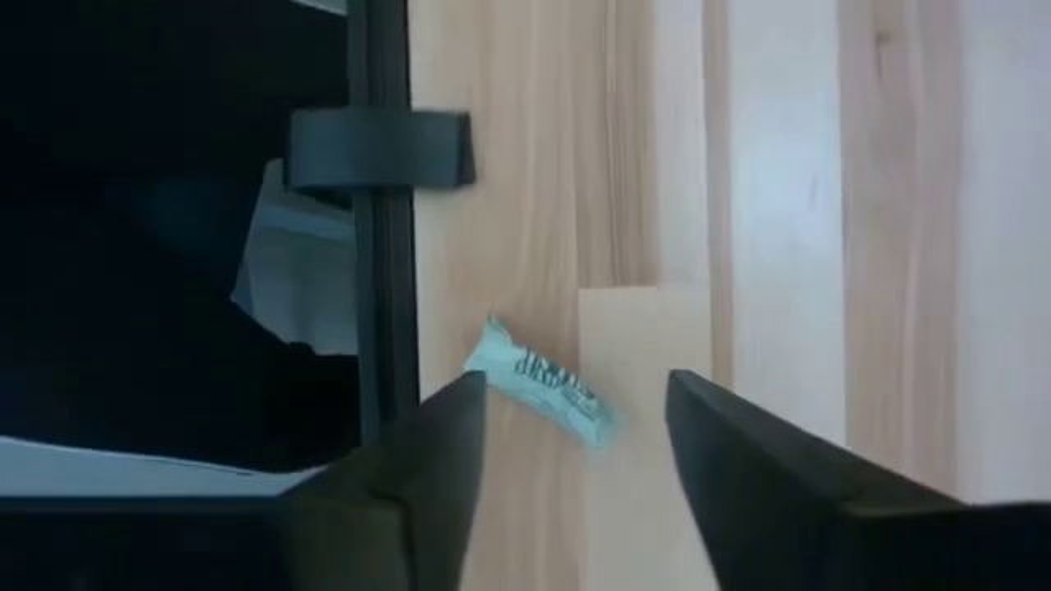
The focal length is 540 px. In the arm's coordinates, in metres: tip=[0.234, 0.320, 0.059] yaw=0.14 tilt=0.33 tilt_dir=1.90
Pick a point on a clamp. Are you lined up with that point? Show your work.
Clamp: at (381, 151)
Where the gripper would land: (573, 348)
Error right in the picture ≈ -0.062 m
Error up in the picture ≈ 0.064 m
Picture right, in the arm's axes = (cos(yaw), sin(yaw)) = (cos(0.14), sin(0.14)) = (0.990, 0.140)
Picture up, in the arm's axes = (-sin(yaw), cos(yaw)) = (-0.140, 0.990)
Move = error right * picture right + error up * picture up = -0.062 * (0.990, 0.140) + 0.064 * (-0.140, 0.990) = (-0.070, 0.055) m
Goal = tip + move = (0.234, 0.320) + (-0.070, 0.055) = (0.164, 0.375) m
Distance to move = sqrt((-0.070)^2 + 0.055^2) = 0.089 m
Lined up (within 0.02 m)? 0.089 >= 0.02, so no
